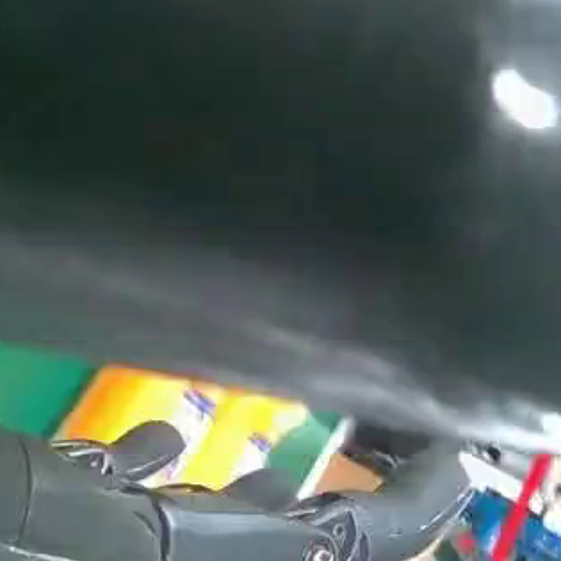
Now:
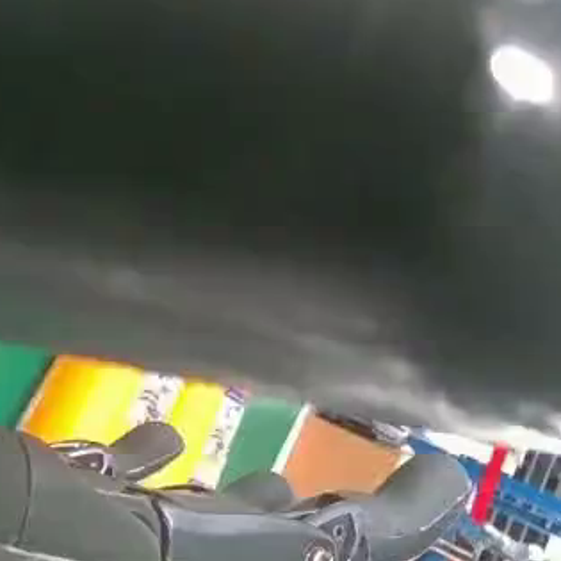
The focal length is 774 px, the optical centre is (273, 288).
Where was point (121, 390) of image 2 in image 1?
hidden
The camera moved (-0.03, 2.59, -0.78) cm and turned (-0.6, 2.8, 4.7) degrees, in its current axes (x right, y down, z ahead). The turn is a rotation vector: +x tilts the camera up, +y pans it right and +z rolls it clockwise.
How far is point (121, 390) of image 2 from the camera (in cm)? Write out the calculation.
In image 1: hidden, so can't triangulate
Estimated depth ≈ 41.8 cm
